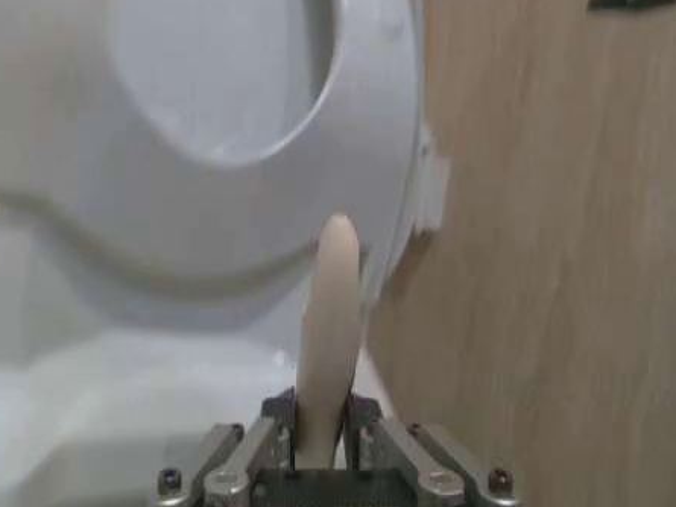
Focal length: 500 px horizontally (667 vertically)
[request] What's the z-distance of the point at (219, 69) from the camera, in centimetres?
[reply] Roughly 43.0 cm.
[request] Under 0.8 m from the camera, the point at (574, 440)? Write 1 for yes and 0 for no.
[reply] 1
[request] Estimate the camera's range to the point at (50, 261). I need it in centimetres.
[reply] Roughly 33.1 cm.
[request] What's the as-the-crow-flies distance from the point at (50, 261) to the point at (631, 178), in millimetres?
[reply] Roughly 592 mm.
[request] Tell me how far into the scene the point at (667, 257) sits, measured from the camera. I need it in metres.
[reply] Roughly 0.545 m.
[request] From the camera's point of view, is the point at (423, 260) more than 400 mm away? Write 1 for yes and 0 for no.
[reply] 1
